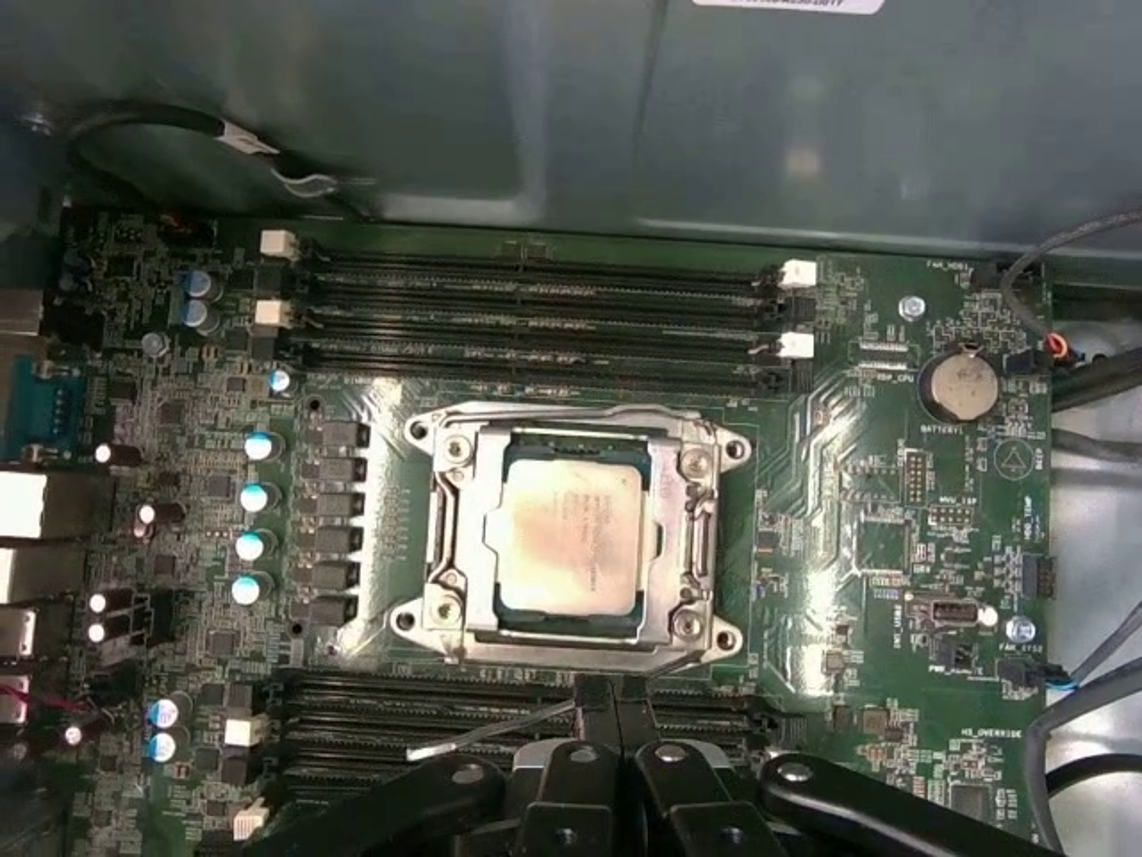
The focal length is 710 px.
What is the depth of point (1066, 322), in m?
0.228
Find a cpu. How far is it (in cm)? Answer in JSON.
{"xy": [573, 532], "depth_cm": 20.1}
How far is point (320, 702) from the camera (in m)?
0.203
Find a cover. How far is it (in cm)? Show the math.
Position in the image: (450, 536)
Endpoints: (564, 671), (574, 407)
Span in pixels = √((574 - 564)² + (671 - 407)²) = 264 px
Actual span ≈ 7.7 cm
Depth = focal length · actual span / span in pixels = 710 · 7.7 / 264 = 20.7 cm
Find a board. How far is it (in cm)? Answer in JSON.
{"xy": [859, 536], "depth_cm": 21.0}
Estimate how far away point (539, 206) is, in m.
0.202
